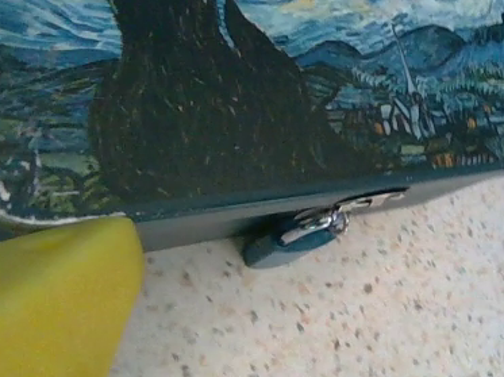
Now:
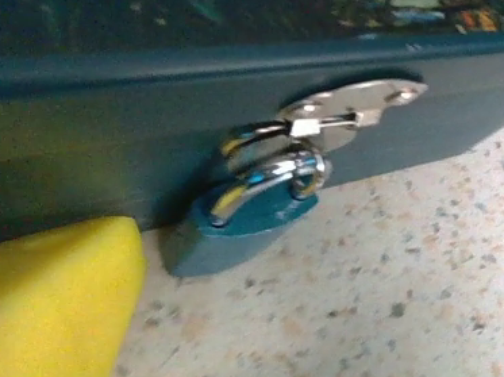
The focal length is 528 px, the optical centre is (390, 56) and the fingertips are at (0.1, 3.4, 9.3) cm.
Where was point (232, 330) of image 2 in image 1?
[269, 286]
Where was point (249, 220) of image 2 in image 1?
[300, 243]
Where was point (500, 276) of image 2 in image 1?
[437, 276]
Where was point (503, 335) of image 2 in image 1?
[433, 315]
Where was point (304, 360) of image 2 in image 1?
[309, 309]
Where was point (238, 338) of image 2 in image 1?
[273, 290]
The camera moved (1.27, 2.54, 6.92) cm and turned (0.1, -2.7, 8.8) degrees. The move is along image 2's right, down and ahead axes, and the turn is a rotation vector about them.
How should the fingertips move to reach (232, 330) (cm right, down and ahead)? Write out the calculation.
Match in image 1: (269, 286)
Lens distortion: small
Without the rotation = (269, 286) rotated by (-0.1, 2.7, -8.8) degrees = (331, 299)
Shift in x = 331 - 232 = 99 px
Pixels from centre = 331 - 390 = -59 px
Depth = (focal length * move right - pixels from centre * move ahead) / shift = (528 * 1.27 - (-59) * 6.92) / 99 = (670.56 - (-408.28)) / 99 = 1078.84 / 99 = 10.9 cm
Right of the camera = (x - centre x) * depth / focal length = (232 - 390) * 10.9 / 528 = -3.3 cm
Down from the camera = (y - centre y) * depth / focal length = (330 - 56) * 10.9 / 528 = 5.7 cm
From the fingertips = (right, down, depth) - fingertips = (-3.3, 5.7, 10.9) - (0.1, 3.4, 9.3) = (-3.4, 2.3, 1.6) cm
Is that point where the fingertips would close? no
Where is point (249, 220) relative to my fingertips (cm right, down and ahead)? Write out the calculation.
Match in image 1: (300, 243)
Lens distortion: small
Without the rotation = (300, 243) rotated by (-0.1, 2.7, -8.8) degrees = (355, 253)
Shift in x = 355 - 249 = 106 px
Pixels from centre = 355 - 390 = -35 px
Depth = (focal length * move right - pixels from centre * move ahead) / shift = (528 * 1.27 - (-35) * 6.92) / 106 = (670.56 - (-242.2)) / 106 = 912.76 / 106 = 8.6 cm
Right of the camera = (x - centre x) * depth / focal length = (249 - 390) * 8.6 / 528 = -2.3 cm
Down from the camera = (y - centre y) * depth / focal length = (220 - 56) * 8.6 / 528 = 2.7 cm
From the fingertips = (right, down, depth) - fingertips = (-2.3, 2.7, 8.6) - (0.1, 3.4, 9.3) = (-2.4, -0.7, -0.7) cm
Is that point where the fingertips would close? maybe
